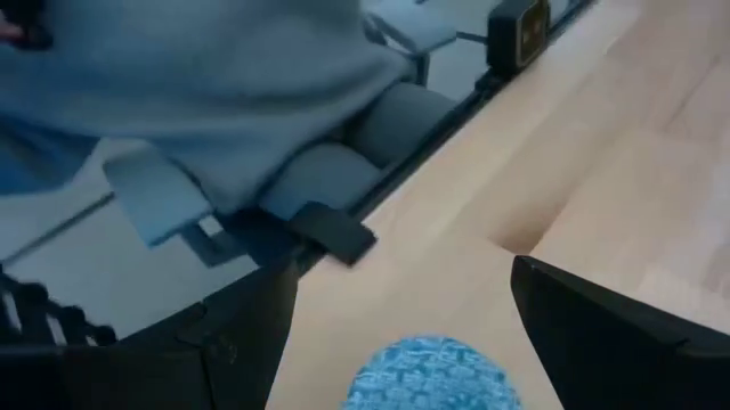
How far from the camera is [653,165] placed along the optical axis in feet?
0.751

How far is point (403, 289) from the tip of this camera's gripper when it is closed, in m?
0.103

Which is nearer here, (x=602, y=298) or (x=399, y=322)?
(x=602, y=298)

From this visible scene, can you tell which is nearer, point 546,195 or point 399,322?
point 399,322

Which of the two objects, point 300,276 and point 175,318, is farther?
point 300,276

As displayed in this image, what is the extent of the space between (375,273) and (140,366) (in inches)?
7.00

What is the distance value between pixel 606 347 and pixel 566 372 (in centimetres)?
1.6

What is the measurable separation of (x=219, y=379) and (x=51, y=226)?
1529 millimetres

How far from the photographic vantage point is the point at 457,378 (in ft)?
0.451

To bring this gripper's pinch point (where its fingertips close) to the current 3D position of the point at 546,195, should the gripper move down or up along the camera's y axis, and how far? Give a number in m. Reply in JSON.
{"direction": "up", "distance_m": 0.026}

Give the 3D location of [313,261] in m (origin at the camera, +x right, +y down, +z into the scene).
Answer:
(-0.034, 0.034, 0.231)

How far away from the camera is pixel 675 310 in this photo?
0.171m

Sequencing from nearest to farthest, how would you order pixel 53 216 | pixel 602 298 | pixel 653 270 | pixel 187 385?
pixel 187 385
pixel 602 298
pixel 653 270
pixel 53 216

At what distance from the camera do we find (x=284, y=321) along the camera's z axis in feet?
0.312

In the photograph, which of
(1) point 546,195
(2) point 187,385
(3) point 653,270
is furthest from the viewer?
(1) point 546,195

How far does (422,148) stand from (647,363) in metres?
0.237

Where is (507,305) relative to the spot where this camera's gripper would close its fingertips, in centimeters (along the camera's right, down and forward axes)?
(6.2, 3.3, 8.0)

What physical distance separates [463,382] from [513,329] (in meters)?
0.058

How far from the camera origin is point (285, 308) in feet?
0.310

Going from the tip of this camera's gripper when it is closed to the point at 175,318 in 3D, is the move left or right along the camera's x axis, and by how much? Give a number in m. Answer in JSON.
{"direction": "left", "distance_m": 0.046}

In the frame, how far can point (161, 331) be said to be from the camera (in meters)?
0.062

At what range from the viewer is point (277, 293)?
89 millimetres

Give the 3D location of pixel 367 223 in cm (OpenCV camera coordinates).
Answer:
(0.1, 1.1, 24.7)

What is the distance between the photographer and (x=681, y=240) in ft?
0.632

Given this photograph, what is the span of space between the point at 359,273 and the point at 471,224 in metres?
0.075

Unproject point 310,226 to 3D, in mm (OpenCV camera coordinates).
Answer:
(-37, 13, 246)

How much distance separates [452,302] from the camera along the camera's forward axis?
0.647ft
